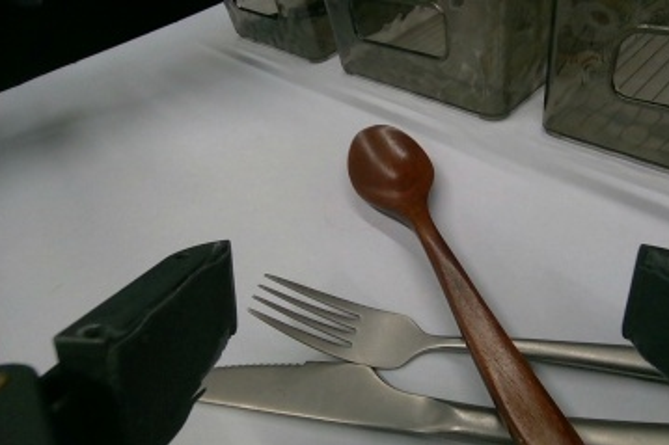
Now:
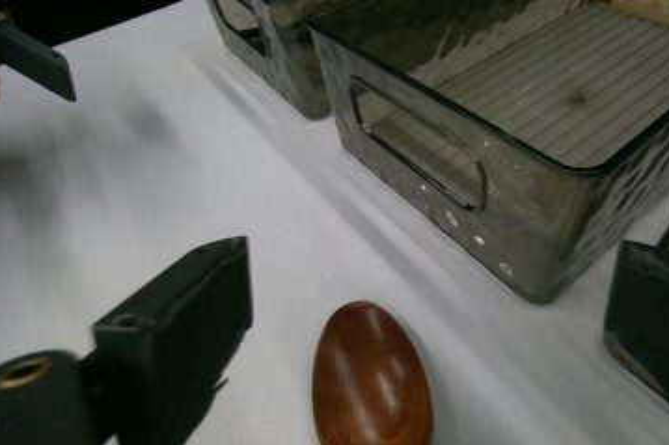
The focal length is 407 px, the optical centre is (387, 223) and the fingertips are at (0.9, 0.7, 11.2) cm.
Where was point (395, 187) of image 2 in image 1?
[388, 80]
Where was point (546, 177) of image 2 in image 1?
out of view
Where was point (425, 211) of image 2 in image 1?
[412, 87]
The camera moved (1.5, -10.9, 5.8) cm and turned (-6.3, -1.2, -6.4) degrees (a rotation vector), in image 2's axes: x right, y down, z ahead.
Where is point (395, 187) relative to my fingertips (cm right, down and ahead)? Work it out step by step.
Match in image 1: (388, 80)
Lens distortion: small
Corrected for the turn = (388, 80) rotated by (6.3, 1.2, 6.4) degrees = (416, 29)
Shift in y = 29 - 187 = -158 px
Pixels from centre = 29 - 223 = -194 px
Depth = (focal length × move down - pixels from centre × move ahead) / shift = (407 × (-10.9) - (-194) × 5.8) / (-158) = (-4436.3 - (-1125.2)) / (-158) = -3311.1 / (-158) = 21.0 cm
Right of the camera = (x - centre x) × depth / focal length = (395 - 387) × 21.0 / 407 = 0.4 cm
Down from the camera = (y - centre y) × depth / focal length = (187 - 223) × 21.0 / 407 = -1.9 cm
From the fingertips = (right, down, depth) - fingertips = (0.4, -1.9, 21.0) - (0.9, 0.7, 11.2) = (-0.5, -2.6, 9.8) cm
Between the fingers? no
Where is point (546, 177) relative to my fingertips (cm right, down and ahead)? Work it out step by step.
Match in image 1: out of view, so can't triangulate
Estimated depth ≈ 11.6 cm
Right of the camera = (x - centre x) × depth / focal length = (546 - 387) × 11.6 / 407 = 4.5 cm
Down from the camera = (y - centre y) × depth / focal length = (177 - 223) × 11.6 / 407 = -1.3 cm
From the fingertips = (right, down, depth) - fingertips = (4.5, -1.3, 11.6) - (0.9, 0.7, 11.2) = (3.6, -2.0, 0.4) cm
Between the fingers? maybe
